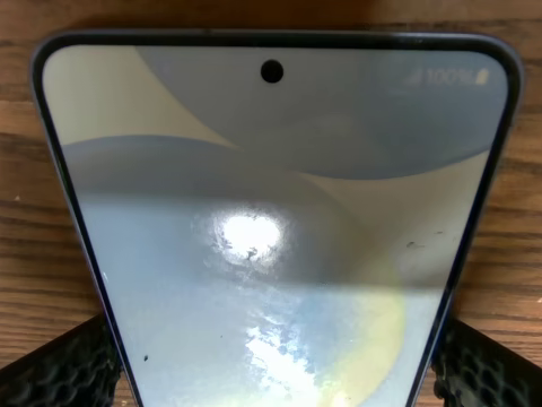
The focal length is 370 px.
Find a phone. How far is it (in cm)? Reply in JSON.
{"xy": [276, 156], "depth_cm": 6.2}
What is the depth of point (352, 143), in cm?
6.1
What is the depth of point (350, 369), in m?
0.090
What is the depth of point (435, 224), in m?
0.068
